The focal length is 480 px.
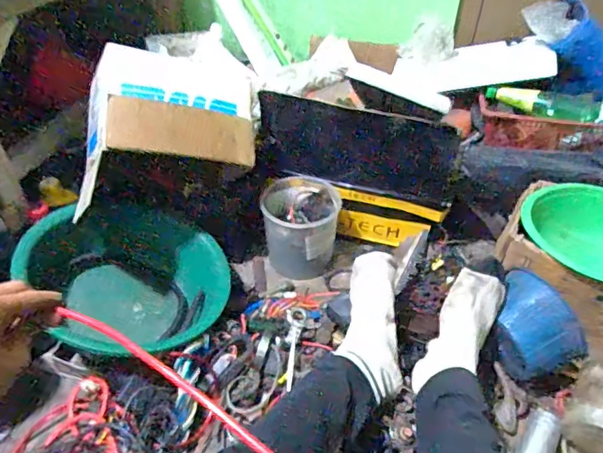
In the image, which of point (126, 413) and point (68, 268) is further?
point (68, 268)

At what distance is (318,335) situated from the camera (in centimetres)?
89.3

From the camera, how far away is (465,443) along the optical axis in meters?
0.719

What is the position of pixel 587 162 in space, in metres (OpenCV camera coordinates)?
(0.598, -0.133, 1.000)

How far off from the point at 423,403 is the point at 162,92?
66.2 cm

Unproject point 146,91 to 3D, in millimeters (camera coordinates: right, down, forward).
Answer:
(-261, -227, 807)

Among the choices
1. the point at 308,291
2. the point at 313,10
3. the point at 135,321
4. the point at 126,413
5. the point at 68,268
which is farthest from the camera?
the point at 313,10

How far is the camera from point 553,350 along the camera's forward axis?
0.773 metres

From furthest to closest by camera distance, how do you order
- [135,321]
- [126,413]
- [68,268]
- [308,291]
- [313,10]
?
[313,10] > [308,291] > [135,321] > [68,268] > [126,413]

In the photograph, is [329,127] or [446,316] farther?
[329,127]

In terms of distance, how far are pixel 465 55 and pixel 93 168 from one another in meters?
0.839

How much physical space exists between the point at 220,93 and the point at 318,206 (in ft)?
0.969

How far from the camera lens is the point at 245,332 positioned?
0.883m

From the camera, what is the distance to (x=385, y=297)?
79.4 centimetres

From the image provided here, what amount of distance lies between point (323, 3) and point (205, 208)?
60.4 cm

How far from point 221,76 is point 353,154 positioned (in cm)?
32.9

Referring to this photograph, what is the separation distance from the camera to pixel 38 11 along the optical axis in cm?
81.6

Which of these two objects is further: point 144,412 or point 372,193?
point 372,193

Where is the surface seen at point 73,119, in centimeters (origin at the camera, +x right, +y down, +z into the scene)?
(-44.9, -21.0, 94.2)

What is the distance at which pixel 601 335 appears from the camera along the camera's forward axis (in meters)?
0.806

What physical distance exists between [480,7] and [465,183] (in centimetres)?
42.3

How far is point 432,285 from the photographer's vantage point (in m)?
1.001

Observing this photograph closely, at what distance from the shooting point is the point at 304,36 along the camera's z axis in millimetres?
1221
